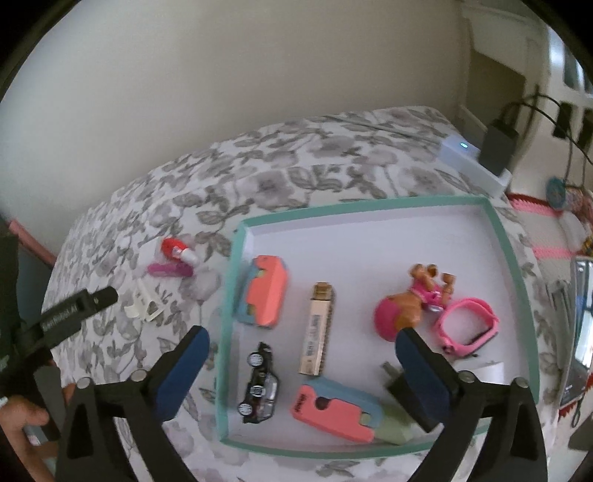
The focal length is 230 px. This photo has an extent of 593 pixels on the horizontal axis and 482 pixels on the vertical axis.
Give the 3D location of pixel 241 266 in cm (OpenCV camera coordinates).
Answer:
(-6.4, 0.5, 23.9)

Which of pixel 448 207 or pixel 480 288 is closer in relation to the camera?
pixel 480 288

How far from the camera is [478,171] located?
0.22 metres

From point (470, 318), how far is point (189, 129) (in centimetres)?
61.9

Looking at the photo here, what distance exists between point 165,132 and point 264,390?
582 mm

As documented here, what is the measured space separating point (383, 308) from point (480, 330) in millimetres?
109

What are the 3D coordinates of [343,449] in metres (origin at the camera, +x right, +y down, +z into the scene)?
(0.036, 0.158, 0.143)

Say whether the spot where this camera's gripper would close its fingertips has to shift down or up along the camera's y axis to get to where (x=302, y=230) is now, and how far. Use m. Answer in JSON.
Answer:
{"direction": "up", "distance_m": 0.072}

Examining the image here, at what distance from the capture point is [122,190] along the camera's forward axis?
1.611 feet

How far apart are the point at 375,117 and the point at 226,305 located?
0.41 m

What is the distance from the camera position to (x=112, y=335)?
0.26m

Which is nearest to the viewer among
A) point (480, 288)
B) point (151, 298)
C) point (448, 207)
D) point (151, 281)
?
point (480, 288)

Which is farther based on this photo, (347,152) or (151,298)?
(347,152)

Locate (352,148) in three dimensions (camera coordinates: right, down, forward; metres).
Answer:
(0.080, -0.175, 0.315)

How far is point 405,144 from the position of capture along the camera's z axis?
297 millimetres

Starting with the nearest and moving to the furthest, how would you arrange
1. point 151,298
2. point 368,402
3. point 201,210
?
point 368,402, point 151,298, point 201,210

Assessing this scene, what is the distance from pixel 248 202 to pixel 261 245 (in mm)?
83

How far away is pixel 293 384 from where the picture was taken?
0.18 metres

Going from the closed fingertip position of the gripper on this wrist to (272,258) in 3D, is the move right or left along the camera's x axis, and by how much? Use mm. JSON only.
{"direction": "left", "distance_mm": 28}

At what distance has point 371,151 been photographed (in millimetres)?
303

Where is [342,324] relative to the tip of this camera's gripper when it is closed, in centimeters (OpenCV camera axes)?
(3.7, 2.0, 7.0)

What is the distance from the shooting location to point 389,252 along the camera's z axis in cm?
22.1

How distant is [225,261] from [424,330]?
0.23 meters

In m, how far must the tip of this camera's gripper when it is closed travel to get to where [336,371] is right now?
0.08

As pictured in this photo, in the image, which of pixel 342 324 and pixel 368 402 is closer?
pixel 368 402

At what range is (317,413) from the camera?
14.9 cm

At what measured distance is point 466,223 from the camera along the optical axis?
21.2 cm
